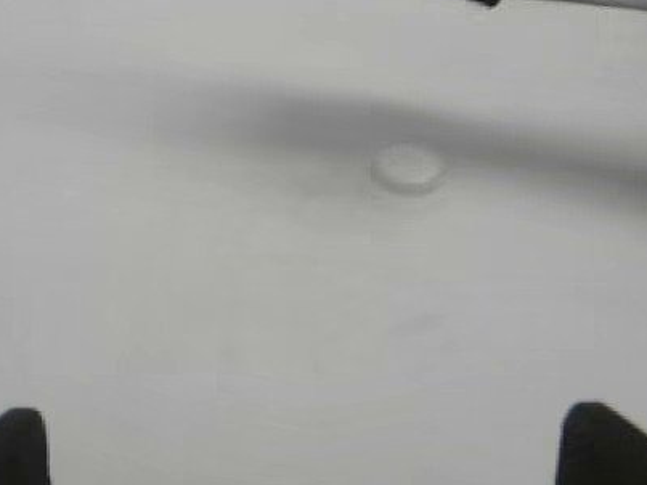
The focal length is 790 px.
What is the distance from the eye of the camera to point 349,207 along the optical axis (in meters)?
0.482

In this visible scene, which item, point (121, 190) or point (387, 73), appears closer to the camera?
point (121, 190)

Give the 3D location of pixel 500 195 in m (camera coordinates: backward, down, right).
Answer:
(-0.498, -0.030, 0.110)

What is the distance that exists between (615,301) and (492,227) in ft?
0.264

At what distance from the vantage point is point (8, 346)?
390mm

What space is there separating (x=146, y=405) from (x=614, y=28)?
505mm

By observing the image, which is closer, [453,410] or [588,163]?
[453,410]

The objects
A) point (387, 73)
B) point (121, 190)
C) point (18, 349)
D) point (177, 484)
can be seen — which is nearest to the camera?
point (177, 484)

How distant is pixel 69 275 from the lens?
429 millimetres

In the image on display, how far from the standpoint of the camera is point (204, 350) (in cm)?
39.5

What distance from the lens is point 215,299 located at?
42.1cm

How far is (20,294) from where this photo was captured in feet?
1.364

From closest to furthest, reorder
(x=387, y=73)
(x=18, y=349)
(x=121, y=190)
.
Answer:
1. (x=18, y=349)
2. (x=121, y=190)
3. (x=387, y=73)

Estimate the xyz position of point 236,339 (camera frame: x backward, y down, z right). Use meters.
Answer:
(-0.401, 0.050, -0.044)

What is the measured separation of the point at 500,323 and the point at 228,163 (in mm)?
202

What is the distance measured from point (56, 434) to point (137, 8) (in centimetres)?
41.9

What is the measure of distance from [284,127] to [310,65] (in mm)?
88

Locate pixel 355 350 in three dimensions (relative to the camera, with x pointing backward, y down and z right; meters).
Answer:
(-0.400, 0.055, 0.016)

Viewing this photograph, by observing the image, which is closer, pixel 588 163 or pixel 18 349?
pixel 18 349

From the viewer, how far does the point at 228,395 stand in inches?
14.81

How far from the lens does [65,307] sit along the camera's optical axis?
1.348ft

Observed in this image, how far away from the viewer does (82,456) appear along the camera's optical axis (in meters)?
0.347

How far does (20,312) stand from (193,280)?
9.1cm
